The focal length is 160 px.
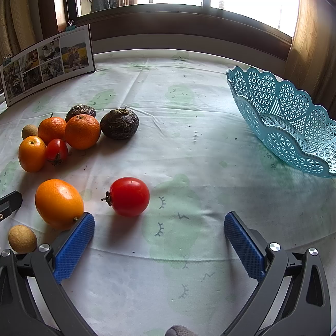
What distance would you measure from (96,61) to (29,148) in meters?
0.38

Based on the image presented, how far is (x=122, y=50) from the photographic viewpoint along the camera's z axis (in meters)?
0.35

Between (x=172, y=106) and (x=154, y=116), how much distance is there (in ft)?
0.11

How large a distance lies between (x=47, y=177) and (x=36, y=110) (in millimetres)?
203

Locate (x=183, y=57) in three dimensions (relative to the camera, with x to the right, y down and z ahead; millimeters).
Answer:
(48, -301, 355)

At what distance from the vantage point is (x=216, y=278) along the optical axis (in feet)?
0.28

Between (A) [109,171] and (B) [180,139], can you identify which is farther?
(B) [180,139]

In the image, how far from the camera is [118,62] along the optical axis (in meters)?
0.34

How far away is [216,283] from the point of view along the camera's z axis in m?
0.08

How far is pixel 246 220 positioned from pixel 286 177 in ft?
0.26

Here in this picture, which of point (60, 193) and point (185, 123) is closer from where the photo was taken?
point (60, 193)

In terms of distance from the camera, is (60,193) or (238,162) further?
(238,162)

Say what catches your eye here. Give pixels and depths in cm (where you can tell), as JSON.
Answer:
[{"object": "big orange", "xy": [59, 203], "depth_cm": 8.3}, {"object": "small tomato", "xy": [57, 151], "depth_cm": 12.6}, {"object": "blue lattice basket", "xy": [289, 121], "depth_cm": 20.6}, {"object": "small brown fruit", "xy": [22, 238]}, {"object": "red tomato", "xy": [129, 196], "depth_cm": 10.0}]

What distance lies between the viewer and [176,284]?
3.34 inches

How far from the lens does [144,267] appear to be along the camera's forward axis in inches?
3.61

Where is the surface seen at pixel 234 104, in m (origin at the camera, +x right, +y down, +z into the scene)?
(0.103, -0.097, 0.218)

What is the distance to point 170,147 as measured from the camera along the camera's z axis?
15.6cm

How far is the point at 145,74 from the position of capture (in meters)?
0.28
